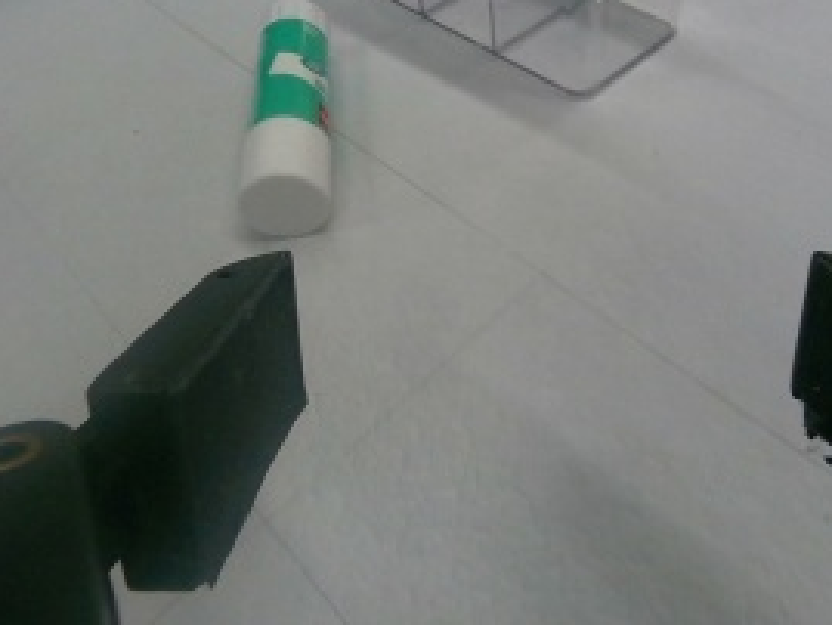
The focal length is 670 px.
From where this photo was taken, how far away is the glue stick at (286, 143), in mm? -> Approx. 191 mm
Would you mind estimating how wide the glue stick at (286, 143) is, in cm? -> Approx. 2.1 cm
